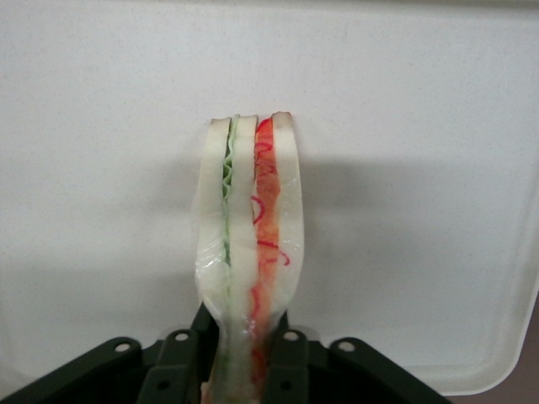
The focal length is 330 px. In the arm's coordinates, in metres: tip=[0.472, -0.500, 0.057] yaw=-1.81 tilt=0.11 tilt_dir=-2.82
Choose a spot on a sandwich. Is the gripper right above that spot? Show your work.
Sandwich: pixel (248, 219)
Where the gripper would land: (247, 311)
Offset right in the image ≈ 0.001 m
Offset up in the image ≈ 0.049 m
Image right, in the arm's axes = (cos(yaw), sin(yaw)) = (cos(-1.81), sin(-1.81)) = (-0.237, -0.972)
Image up, in the arm's axes = (-sin(yaw), cos(yaw)) = (0.972, -0.237)
Move = offset right * image right + offset up * image up = 0.001 * (-0.237, -0.972) + 0.049 * (0.972, -0.237) = (0.047, -0.013) m
New position = tip + move = (0.472, -0.500) + (0.047, -0.013) = (0.519, -0.513) m
Length of the move = sqrt(0.047^2 + (-0.013)^2) = 0.049 m
Lined up (within 0.02 m)? 0.049 >= 0.02, so no
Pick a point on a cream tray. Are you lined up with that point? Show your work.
Cream tray: pixel (404, 126)
Where the gripper would land: (247, 311)
Offset right in the image ≈ 0.096 m
Offset up in the image ≈ 0.088 m
Image right, in the arm's axes = (cos(yaw), sin(yaw)) = (cos(-1.81), sin(-1.81)) = (-0.237, -0.972)
Image up, in the arm's axes = (-sin(yaw), cos(yaw)) = (0.972, -0.237)
Move = offset right * image right + offset up * image up = 0.096 * (-0.237, -0.972) + 0.088 * (0.972, -0.237) = (0.063, -0.114) m
New position = tip + move = (0.472, -0.500) + (0.063, -0.114) = (0.535, -0.614) m
Length of the move = sqrt(0.063^2 + (-0.114)^2) = 0.130 m
Lined up (within 0.02 m)? 0.130 >= 0.02, so no
